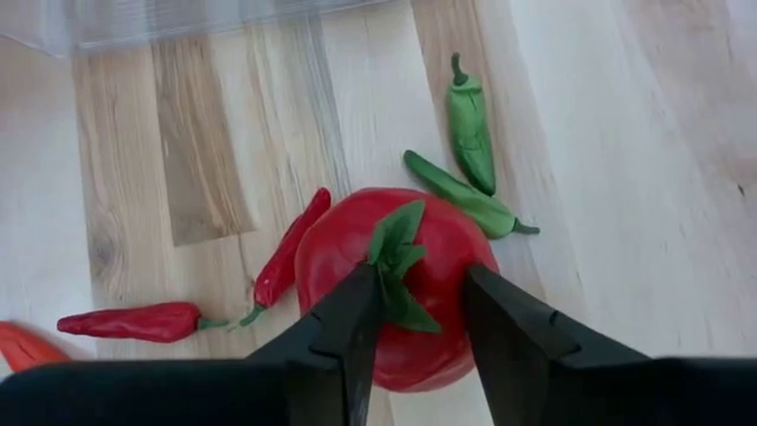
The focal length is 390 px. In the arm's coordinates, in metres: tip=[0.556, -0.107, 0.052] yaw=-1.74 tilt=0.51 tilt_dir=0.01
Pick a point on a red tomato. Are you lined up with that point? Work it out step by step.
Red tomato: pixel (424, 360)
Going straight down, the gripper lands at: (419, 280)
Offset right in the image: about 0.001 m
Offset up in the image: about -0.021 m
Image right, in the arm's axes = (cos(yaw), sin(yaw)) = (cos(-1.74), sin(-1.74)) = (-0.168, -0.986)
Image up, in the arm's axes = (-sin(yaw), cos(yaw)) = (0.986, -0.168)
Move = offset right * image right + offset up * image up = 0.001 * (-0.168, -0.986) + (-0.021) * (0.986, -0.168) = (-0.021, 0.003) m
Target = tip + move = (0.556, -0.107) + (-0.021, 0.003) = (0.535, -0.104) m
Distance to move = sqrt((-0.021)^2 + 0.003^2) = 0.021 m
Lined up (within 0.02 m)? 0.021 >= 0.02, so no
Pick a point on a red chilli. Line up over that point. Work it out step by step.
Red chilli: pixel (275, 282)
Going straight down, the gripper lands at: (419, 280)
Offset right in the image: about -0.058 m
Offset up in the image: about -0.003 m
Image right, in the arm's axes = (cos(yaw), sin(yaw)) = (cos(-1.74), sin(-1.74)) = (-0.168, -0.986)
Image up, in the arm's axes = (-sin(yaw), cos(yaw)) = (0.986, -0.168)
Move = offset right * image right + offset up * image up = -0.058 * (-0.168, -0.986) + (-0.003) * (0.986, -0.168) = (0.007, 0.058) m
Target = tip + move = (0.556, -0.107) + (0.007, 0.058) = (0.563, -0.049) m
Distance to move = sqrt(0.007^2 + 0.058^2) = 0.058 m
Lined up before moving (within 0.02 m)? 0.058 >= 0.02, so no
